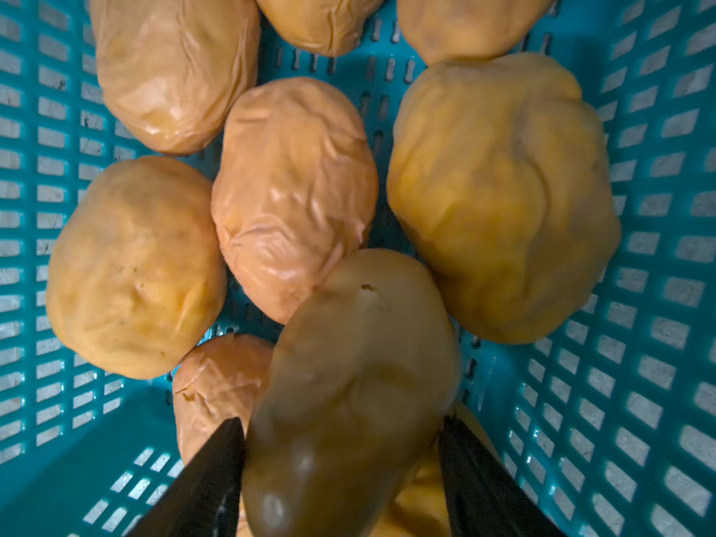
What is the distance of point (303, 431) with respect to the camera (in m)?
0.08

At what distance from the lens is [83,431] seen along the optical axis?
15.1cm

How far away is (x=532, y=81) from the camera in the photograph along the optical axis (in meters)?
0.10

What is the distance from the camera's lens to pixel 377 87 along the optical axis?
0.14 m

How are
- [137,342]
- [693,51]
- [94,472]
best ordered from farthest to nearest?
[94,472] → [137,342] → [693,51]

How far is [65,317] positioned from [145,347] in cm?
2.9

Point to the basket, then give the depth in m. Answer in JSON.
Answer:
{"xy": [0, 232], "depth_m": 0.113}

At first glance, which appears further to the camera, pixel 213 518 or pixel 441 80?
pixel 441 80

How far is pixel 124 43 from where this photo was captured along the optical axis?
10.6 cm

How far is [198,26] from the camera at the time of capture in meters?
0.10

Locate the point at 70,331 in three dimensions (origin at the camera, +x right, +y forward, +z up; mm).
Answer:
(-109, 109, -22)

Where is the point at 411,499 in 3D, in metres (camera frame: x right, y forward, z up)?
(0.016, 0.090, -0.064)

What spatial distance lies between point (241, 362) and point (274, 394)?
4.9 centimetres

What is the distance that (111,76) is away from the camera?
10.9 centimetres

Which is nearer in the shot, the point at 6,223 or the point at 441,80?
the point at 441,80

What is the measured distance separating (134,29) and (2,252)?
0.333ft

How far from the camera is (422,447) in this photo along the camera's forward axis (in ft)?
0.28

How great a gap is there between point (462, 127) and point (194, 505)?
0.11 m

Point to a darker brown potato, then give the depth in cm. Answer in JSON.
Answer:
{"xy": [354, 372], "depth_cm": 8.2}
